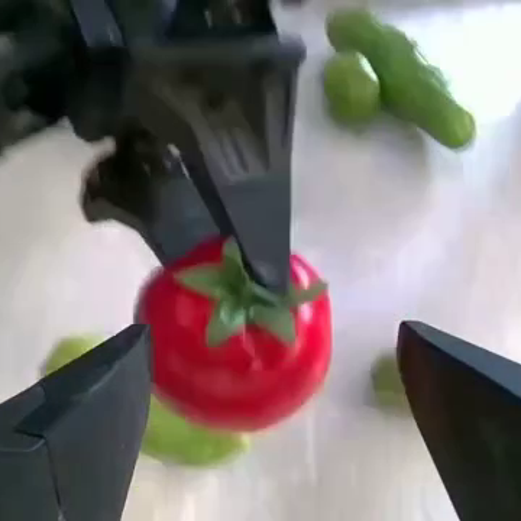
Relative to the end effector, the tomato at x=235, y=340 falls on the left.
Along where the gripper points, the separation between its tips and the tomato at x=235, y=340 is 2.9 centimetres.
